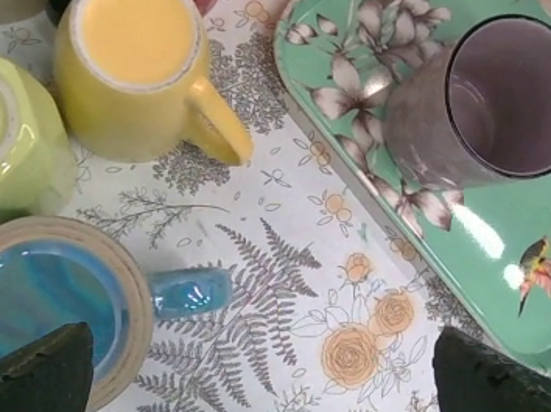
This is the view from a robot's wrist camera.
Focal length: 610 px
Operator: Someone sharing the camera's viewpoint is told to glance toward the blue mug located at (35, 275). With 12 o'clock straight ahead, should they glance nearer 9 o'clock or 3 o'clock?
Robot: 9 o'clock
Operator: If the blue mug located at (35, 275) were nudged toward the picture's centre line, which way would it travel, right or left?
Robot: right
